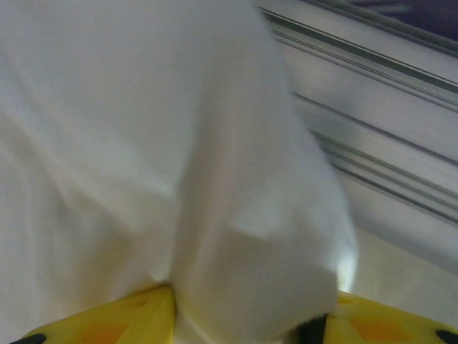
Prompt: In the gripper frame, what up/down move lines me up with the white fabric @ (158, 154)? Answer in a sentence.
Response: In the gripper frame, the vertical correction needed to align with the white fabric @ (158, 154) is 3.5 centimeters up.

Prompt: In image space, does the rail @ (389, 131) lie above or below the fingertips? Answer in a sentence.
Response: In the camera image, the rail @ (389, 131) is above the fingertips.

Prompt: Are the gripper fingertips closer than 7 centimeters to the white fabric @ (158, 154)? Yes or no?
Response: yes

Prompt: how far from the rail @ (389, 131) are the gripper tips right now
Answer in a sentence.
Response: The separation between the fingertips and the rail @ (389, 131) measures 7.1 centimeters.

